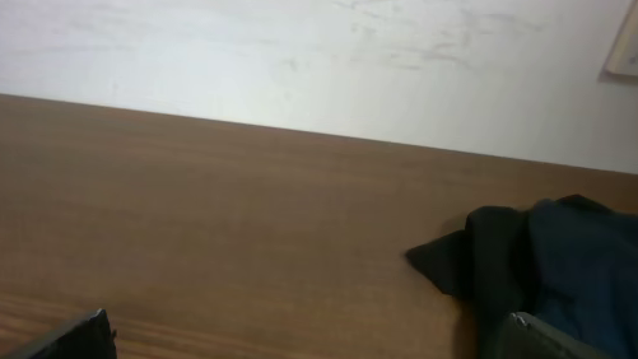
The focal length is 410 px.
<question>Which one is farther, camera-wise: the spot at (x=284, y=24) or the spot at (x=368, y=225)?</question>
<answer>The spot at (x=284, y=24).</answer>
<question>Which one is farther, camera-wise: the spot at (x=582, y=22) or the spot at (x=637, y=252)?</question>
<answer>The spot at (x=582, y=22).</answer>
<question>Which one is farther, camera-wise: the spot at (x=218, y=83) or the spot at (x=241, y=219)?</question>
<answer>The spot at (x=218, y=83).</answer>
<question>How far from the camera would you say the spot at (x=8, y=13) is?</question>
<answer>0.566 m.</answer>
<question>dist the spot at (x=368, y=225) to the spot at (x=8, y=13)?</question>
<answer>0.583 m.</answer>
